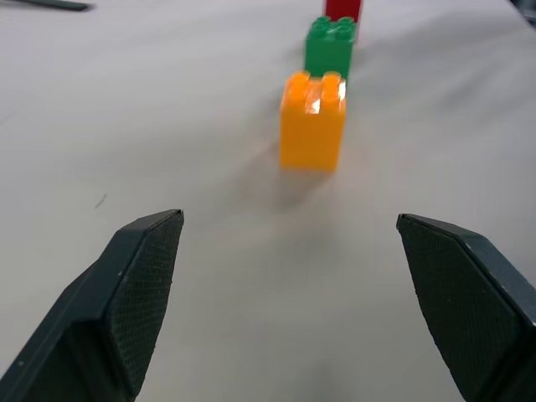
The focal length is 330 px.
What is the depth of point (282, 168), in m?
0.186
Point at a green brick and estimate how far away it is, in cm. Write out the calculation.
Pixel: (330, 39)
Opposite edges: (306, 45), (351, 48)
Span in pixels = sqrt((351 - 306)^2 + (48 - 45)^2) = 45 px
Actual span: about 3.2 cm
Depth = focal length * actual span / span in pixels = 330 * 3.2 / 45 = 23.5 cm
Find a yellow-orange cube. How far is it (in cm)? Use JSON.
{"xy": [313, 104], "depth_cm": 17.4}
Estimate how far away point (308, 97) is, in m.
0.178
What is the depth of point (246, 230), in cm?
15.5
